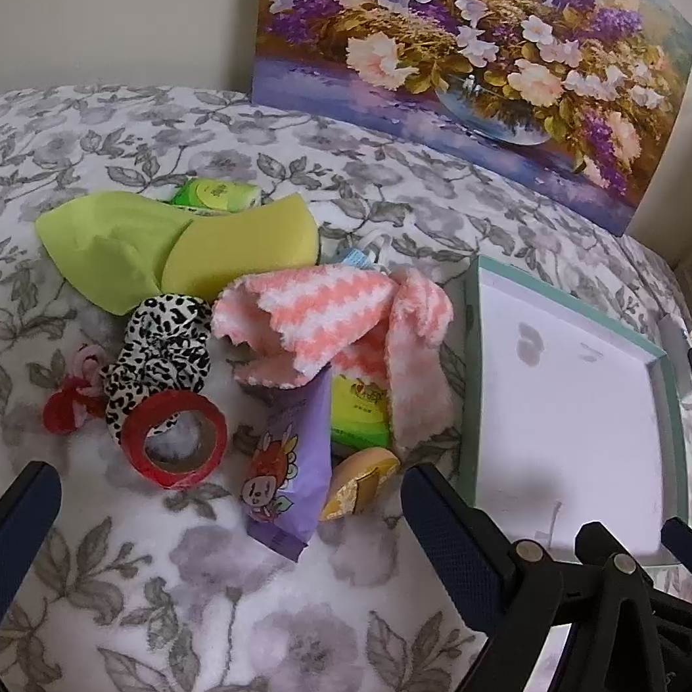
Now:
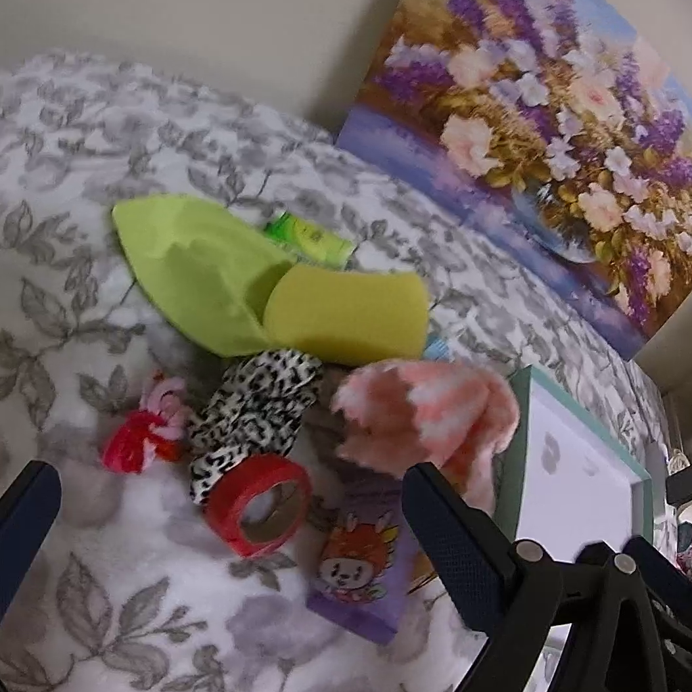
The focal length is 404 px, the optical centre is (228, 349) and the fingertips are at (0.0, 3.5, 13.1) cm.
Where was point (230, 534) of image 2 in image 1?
[143, 466]
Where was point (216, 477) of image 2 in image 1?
[123, 418]
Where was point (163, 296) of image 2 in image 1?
[85, 281]
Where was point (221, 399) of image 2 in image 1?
[126, 352]
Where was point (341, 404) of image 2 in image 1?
[222, 331]
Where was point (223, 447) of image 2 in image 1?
[120, 389]
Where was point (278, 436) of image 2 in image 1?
[186, 374]
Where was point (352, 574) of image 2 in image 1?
[263, 491]
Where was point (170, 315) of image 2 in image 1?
[89, 295]
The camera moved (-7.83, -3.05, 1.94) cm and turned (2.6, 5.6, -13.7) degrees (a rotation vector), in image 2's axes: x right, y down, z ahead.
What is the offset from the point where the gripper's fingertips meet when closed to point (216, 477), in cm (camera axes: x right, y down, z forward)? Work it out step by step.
In image 1: (123, 418)
Lens distortion: small
Without the rotation = (123, 418) rotated by (-2.6, -5.6, 13.7) degrees = (63, 407)
Shift in x = 63 - 216 = -153 px
Pixels from centre = 63 - 228 = -165 px
Depth = (focal length × move right - pixels from centre × move ahead) / shift = (404 × (-7.83) - (-165) × 1.94) / (-153) = (-3163.32 - (-320.1)) / (-153) = -2843.22 / (-153) = 18.6 cm
Right of the camera ≈ -0.6 cm
Down from the camera ≈ 6.1 cm
Offset = (right, down, depth) - fingertips = (-0.6, 6.1, 18.6) - (0.0, 3.5, 13.1) = (-0.6, 2.6, 5.5) cm
Would closing now pinch that exact spot? no
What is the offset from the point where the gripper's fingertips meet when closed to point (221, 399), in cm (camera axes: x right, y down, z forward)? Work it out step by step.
In image 1: (126, 352)
Lens distortion: small
Without the rotation = (126, 352) rotated by (-2.6, -5.6, 13.7) degrees = (83, 341)
Shift in x = 83 - 221 = -138 px
Pixels from centre = 83 - 228 = -145 px
Depth = (focal length × move right - pixels from centre × move ahead) / shift = (404 × (-7.83) - (-145) × 1.94) / (-138) = (-3163.32 - (-281.3)) / (-138) = -2882.02 / (-138) = 20.9 cm
Right of the camera = (x - centre x) × depth / focal length = (221 - 228) × 20.9 / 404 = -0.4 cm
Down from the camera = (y - centre y) × depth / focal length = (399 - 349) × 20.9 / 404 = 2.6 cm
Offset = (right, down, depth) - fingertips = (-0.4, 2.6, 20.9) - (0.0, 3.5, 13.1) = (-0.4, -0.9, 7.8) cm
Would closing now pinch that exact spot? no
